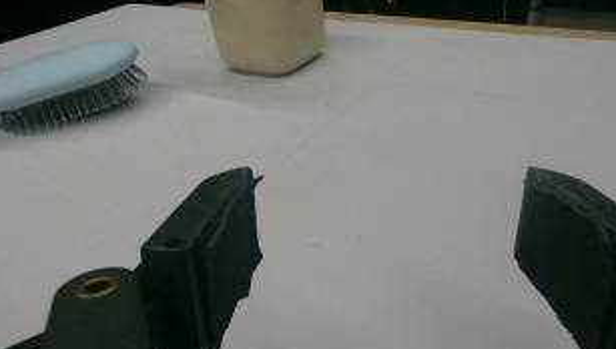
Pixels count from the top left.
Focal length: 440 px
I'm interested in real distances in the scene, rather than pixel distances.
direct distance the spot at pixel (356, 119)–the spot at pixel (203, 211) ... 23.2cm
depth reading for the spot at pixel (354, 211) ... 22.0cm
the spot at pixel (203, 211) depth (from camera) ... 8.0cm
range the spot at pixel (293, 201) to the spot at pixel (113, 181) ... 11.8cm
